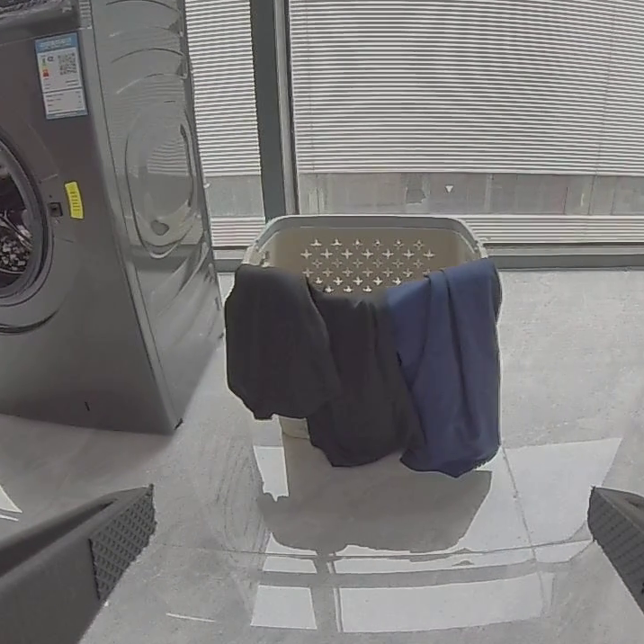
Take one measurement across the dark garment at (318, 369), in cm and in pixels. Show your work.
True size: about 29.1 cm
Edge pixels: (227, 343), (410, 397)
Size in pixels = sqrt((410 - 227)^2 + (397 - 343)^2) = 191 px
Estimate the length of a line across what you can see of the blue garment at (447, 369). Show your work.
True size: about 14.4 cm
Edge pixels: (403, 374), (499, 365)
Size in pixels = sqrt((499 - 403)^2 + (374 - 365)^2) = 96 px
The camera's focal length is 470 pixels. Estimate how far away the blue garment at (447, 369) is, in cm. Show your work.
Depth = focal length * true size / size in pixels = 470 * 14.4 / 96 = 70.5 cm
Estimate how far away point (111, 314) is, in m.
0.70
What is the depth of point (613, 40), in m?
1.22
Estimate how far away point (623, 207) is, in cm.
146.2
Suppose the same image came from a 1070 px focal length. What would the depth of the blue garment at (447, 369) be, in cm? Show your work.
Depth = focal length * true size / size in pixels = 1070 * 14.4 / 96 = 160.5 cm
